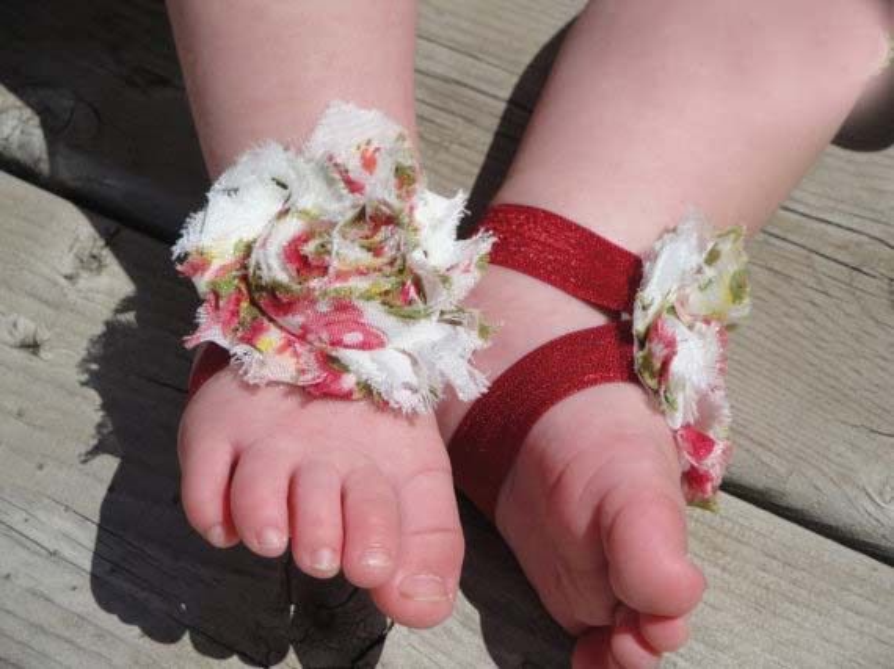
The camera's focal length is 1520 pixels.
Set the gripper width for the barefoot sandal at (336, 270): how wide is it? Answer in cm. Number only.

6.0

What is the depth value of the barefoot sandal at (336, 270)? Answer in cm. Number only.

27.1

